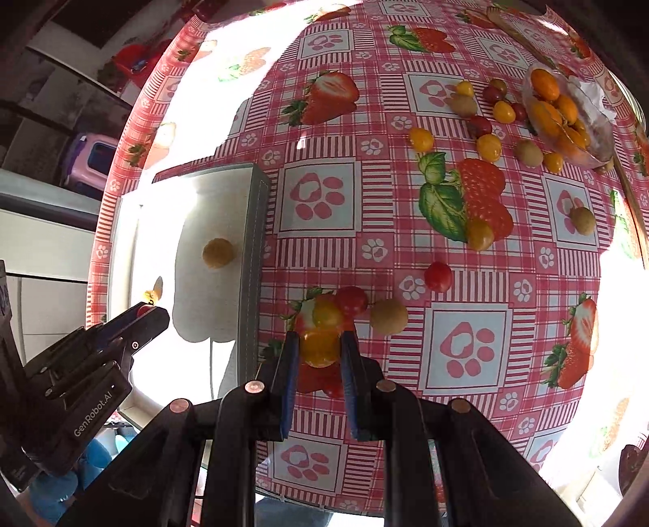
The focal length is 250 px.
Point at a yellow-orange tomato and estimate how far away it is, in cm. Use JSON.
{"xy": [319, 348], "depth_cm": 11.5}
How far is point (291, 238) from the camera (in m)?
0.206
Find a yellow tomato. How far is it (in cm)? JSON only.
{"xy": [327, 313], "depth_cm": 17.8}
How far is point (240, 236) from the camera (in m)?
0.218
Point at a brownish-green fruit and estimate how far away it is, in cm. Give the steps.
Location: (388, 316)
Opposite edges: (387, 299), (391, 335)
Span in the image = √((391 - 387)² + (335 - 299)²) = 36 px
True span ≈ 2.5 cm
Distance = focal length · true span / span in the image = 250 · 2.5 / 36 = 17.4 cm
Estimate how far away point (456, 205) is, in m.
0.172
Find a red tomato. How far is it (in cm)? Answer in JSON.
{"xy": [352, 300], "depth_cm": 17.3}
